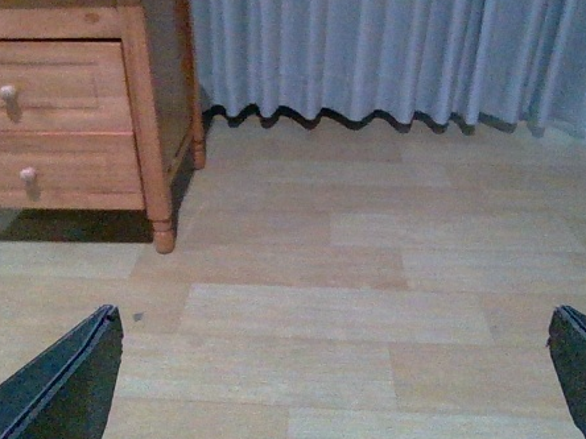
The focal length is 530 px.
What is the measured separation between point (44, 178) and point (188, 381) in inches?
15.71

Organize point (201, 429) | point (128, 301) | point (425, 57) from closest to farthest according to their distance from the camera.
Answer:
point (201, 429), point (128, 301), point (425, 57)

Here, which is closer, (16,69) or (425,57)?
(16,69)

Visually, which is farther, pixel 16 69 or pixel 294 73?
pixel 294 73

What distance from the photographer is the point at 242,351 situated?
2.651 ft

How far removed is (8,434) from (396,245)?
3.313 feet

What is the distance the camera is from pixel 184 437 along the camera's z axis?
676 millimetres

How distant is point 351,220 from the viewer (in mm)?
1116

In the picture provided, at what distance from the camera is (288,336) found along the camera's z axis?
837 mm

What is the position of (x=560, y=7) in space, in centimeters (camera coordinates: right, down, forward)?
(57.5, -45.8, 111.7)

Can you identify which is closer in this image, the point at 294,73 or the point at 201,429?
the point at 201,429

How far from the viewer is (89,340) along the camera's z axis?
8.7cm

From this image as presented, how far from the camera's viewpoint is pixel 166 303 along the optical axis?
0.90 metres

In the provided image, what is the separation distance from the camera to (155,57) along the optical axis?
2.721 ft

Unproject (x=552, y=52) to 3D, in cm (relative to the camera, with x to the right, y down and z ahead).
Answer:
(59.0, -38.1, 118.4)

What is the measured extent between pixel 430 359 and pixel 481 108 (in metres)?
0.72

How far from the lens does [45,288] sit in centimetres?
92.4

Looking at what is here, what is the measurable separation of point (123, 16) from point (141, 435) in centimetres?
58.8

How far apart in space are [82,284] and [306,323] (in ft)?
1.33

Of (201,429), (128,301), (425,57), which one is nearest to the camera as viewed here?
(201,429)

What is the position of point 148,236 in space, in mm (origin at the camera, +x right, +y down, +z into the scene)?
(-261, 31, 946)

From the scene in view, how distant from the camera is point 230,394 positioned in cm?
73.5

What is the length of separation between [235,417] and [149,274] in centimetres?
34.6
